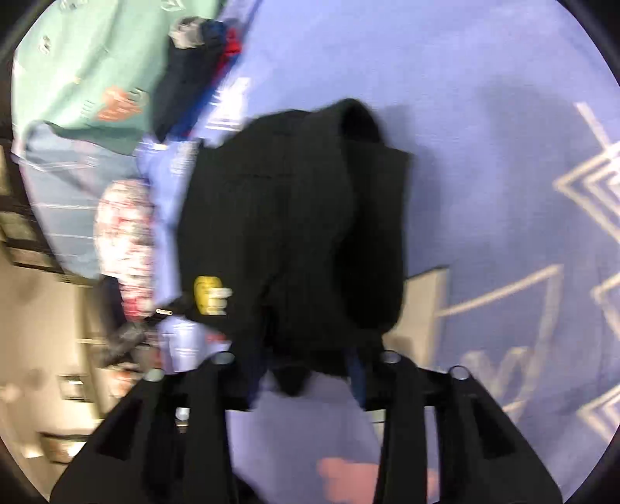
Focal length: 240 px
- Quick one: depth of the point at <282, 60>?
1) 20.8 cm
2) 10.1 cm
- 1)
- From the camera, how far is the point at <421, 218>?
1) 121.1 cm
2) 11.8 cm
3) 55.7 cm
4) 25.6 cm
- 2)
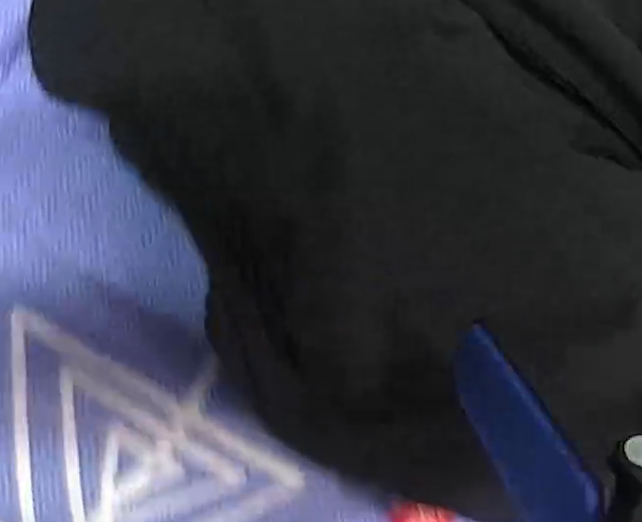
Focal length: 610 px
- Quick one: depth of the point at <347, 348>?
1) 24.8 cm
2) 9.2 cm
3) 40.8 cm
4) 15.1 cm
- 4)
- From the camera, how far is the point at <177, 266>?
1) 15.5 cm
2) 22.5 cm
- 1)
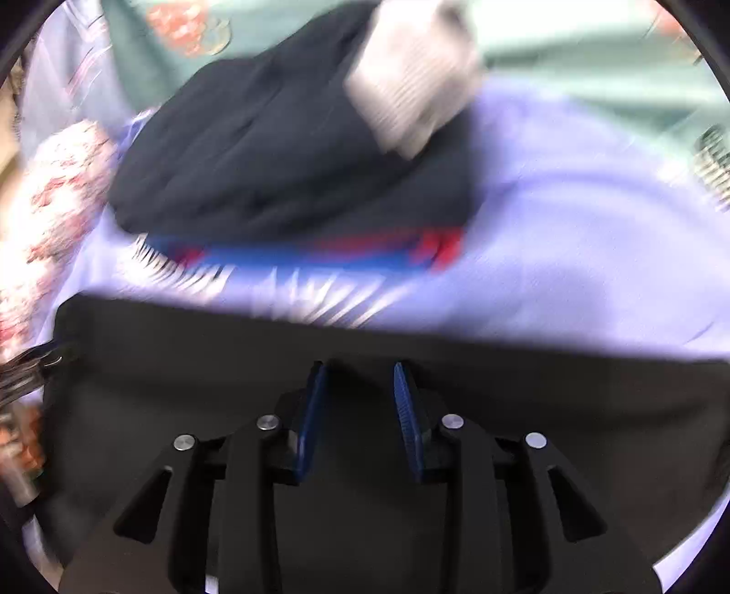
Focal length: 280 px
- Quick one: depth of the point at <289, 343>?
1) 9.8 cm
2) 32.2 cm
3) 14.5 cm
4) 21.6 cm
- 3)
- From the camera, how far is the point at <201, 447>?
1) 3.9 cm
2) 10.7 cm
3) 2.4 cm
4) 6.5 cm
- 4)
